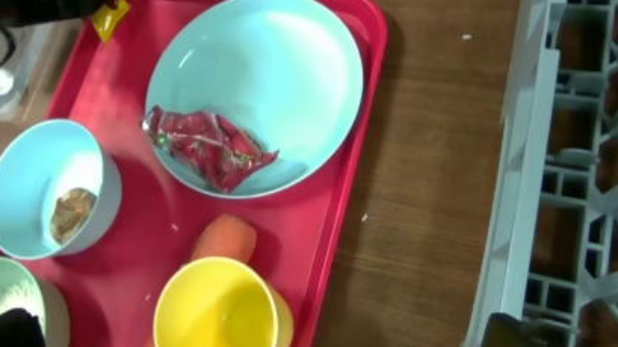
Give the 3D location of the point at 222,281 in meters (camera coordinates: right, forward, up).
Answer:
(-0.056, 0.316, -0.070)

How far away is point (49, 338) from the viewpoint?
355mm

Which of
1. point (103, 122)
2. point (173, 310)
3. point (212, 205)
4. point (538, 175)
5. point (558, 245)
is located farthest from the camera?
point (103, 122)

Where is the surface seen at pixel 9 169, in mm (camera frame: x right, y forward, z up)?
(-259, 398, 3)

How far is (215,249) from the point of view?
0.361 m

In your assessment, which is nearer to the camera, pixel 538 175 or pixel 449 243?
pixel 538 175

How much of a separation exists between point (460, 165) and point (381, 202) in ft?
0.201

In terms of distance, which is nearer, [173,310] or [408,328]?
[173,310]

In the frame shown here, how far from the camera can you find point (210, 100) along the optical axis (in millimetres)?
417

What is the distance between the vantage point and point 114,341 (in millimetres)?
375

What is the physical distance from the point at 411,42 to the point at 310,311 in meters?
0.223

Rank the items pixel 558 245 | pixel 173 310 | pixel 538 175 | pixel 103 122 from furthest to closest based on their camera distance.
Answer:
pixel 103 122
pixel 558 245
pixel 173 310
pixel 538 175

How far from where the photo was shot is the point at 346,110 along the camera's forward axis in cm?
37.4

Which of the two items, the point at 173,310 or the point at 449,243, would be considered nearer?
the point at 173,310

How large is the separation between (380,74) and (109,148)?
0.247 meters

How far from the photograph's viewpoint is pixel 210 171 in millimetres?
378

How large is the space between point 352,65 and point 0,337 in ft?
1.102

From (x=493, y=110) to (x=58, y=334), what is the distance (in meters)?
0.370

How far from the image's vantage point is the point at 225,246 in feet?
1.186

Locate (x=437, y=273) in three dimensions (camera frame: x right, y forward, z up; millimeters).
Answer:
(85, 344, -67)

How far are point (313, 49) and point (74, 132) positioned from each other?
8.58 inches

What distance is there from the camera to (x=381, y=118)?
385 mm

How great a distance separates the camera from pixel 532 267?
33.0cm
